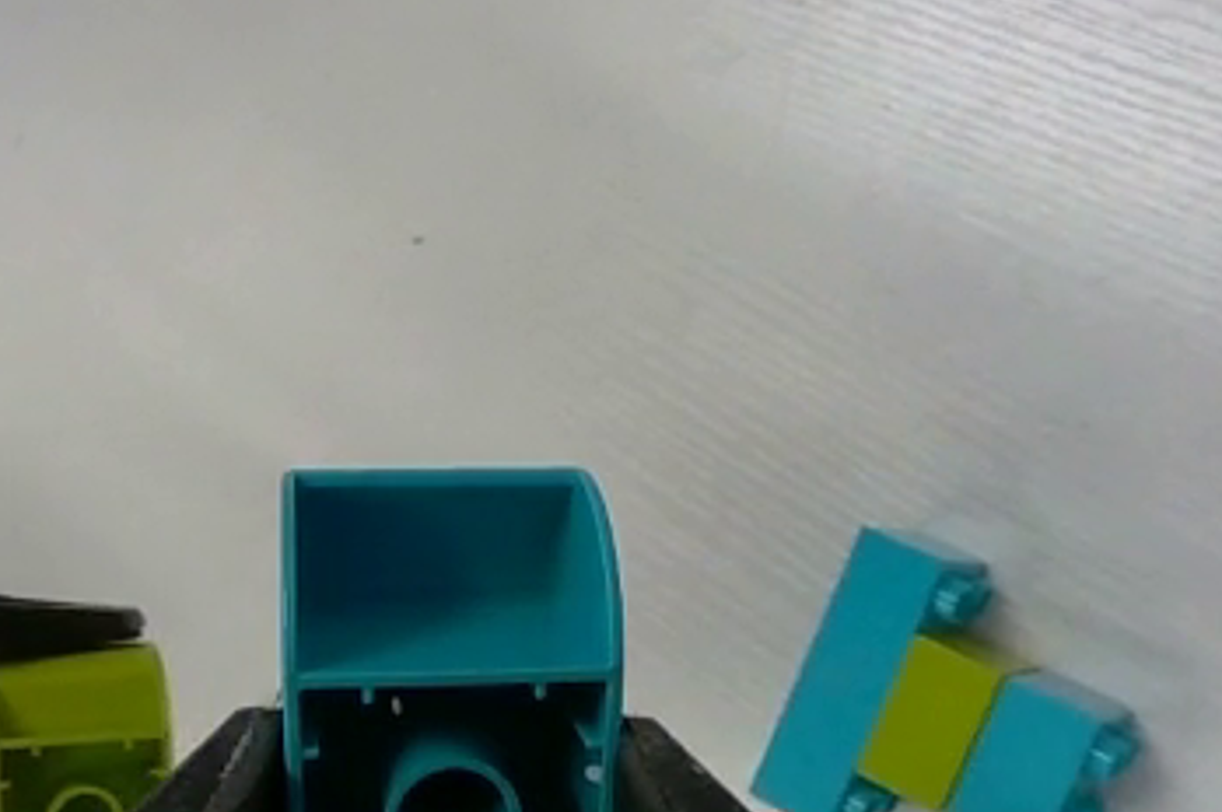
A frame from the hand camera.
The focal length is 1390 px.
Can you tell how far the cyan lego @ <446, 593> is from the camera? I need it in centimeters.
15 centimeters
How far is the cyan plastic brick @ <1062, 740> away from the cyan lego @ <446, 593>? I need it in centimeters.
17 centimeters
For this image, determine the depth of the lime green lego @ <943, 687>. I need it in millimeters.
276 millimeters
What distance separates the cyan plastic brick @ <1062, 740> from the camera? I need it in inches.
10 inches
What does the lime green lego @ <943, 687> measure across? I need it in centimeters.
2 centimeters
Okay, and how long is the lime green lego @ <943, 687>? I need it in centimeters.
3 centimeters
